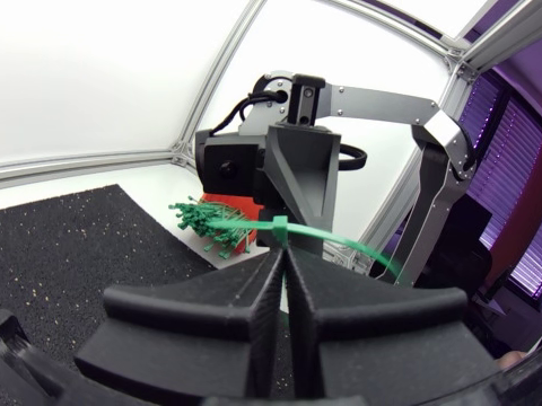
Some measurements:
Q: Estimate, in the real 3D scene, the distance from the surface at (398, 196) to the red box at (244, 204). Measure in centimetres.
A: 44.5 cm
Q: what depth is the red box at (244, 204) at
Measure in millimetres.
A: 706 mm
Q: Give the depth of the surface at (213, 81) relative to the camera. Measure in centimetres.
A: 79.6 cm
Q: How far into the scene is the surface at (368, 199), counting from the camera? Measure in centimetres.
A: 74.8 cm
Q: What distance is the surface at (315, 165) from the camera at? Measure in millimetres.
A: 166 mm
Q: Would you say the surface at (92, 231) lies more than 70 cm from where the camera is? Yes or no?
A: no
